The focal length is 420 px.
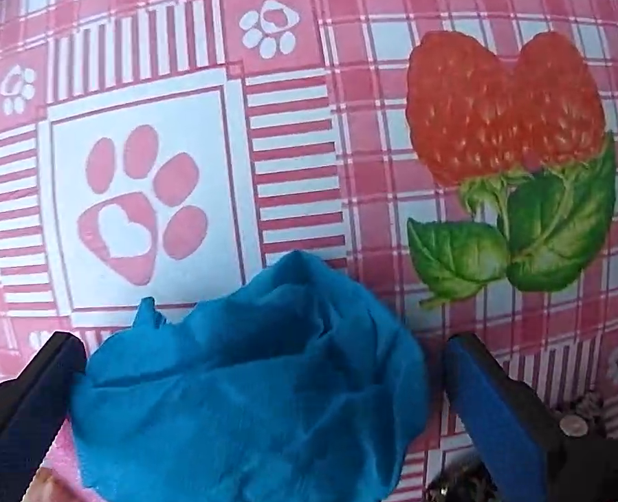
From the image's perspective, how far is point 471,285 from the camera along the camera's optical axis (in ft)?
0.408

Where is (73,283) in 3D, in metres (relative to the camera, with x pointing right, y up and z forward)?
(-0.077, -0.012, 0.125)

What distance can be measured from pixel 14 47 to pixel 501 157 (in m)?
0.173

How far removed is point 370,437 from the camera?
0.283ft

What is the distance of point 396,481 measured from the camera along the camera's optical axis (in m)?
0.088

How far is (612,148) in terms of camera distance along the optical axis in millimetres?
118

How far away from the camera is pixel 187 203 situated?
0.398 ft

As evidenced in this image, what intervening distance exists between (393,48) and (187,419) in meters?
0.114

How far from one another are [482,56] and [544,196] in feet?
0.158

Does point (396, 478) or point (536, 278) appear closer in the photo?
point (396, 478)

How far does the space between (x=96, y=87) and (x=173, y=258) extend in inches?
2.43

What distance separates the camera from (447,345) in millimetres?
119

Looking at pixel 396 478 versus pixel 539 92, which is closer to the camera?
pixel 396 478

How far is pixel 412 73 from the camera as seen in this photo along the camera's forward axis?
0.116 m

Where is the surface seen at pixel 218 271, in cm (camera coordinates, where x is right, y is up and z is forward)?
(-2.7, -0.6, 12.4)

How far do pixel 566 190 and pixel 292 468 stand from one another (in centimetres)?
11.6

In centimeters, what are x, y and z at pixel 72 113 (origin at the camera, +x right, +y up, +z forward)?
(-7.7, 4.4, 11.8)

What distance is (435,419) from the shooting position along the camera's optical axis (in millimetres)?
131

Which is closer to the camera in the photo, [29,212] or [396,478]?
[396,478]

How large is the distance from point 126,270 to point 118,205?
0.021 meters

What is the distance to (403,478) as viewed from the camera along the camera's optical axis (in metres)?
0.134
